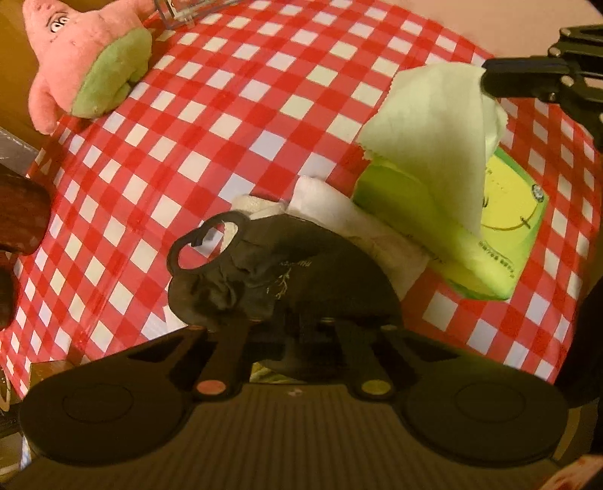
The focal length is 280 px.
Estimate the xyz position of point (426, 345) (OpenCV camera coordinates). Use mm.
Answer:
(43, 35, 80)

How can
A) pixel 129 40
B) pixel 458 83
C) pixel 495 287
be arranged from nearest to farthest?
1. pixel 458 83
2. pixel 495 287
3. pixel 129 40

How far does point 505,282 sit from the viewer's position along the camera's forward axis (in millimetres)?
142

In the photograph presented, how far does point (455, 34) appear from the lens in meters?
0.278

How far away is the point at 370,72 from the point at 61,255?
0.441 meters

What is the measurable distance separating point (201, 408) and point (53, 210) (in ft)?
1.313

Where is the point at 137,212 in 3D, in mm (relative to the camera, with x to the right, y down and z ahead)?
(-167, -28, 268)

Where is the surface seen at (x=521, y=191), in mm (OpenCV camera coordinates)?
(161, -34, 149)

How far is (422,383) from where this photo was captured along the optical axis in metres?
0.058

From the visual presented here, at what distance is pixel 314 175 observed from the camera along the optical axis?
0.838 ft

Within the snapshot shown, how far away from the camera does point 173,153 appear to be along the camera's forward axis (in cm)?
27.7

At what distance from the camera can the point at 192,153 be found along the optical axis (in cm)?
27.4

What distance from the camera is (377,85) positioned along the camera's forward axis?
26.9 cm

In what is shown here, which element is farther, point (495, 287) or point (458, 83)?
point (495, 287)

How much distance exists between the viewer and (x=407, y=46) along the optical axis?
0.913ft

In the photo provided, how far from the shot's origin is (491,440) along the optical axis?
34 mm

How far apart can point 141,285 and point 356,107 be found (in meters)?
0.289

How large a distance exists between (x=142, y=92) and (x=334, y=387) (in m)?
0.396

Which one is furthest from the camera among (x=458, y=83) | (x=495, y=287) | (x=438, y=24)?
(x=438, y=24)

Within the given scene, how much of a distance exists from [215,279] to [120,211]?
0.173m

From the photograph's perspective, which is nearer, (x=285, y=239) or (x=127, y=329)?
(x=285, y=239)

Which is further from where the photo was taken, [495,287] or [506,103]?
[506,103]

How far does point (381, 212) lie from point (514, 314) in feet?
0.609
